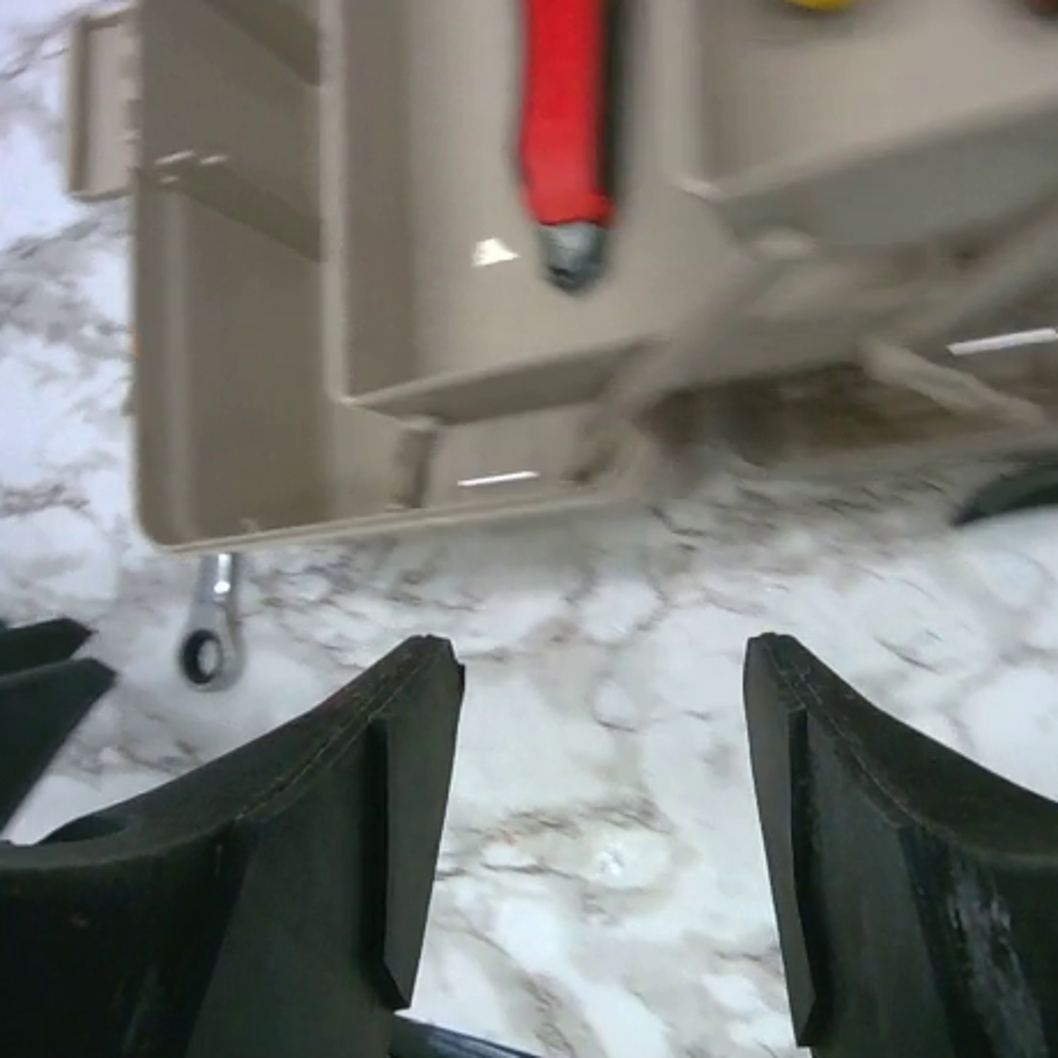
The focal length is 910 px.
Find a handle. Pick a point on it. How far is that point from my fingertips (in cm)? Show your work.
Where the fingertips would meet: pixel (601, 660), depth ≈ 14.9 cm
Handle: pixel (573, 42), depth ≈ 26.8 cm
Forward = object depth − fingertip depth = 26.8 − 14.9 = 11.9 cm
Right of the fingertips ≈ -1.3 cm
Down from the fingertips ≈ -16.8 cm
Total distance = √(forward² + right² + down²) = √(11.9² + (-1.3)² + (-16.8)²) = 20.6 cm
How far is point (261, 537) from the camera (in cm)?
33.0
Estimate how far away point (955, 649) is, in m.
0.35
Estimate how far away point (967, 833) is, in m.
0.07
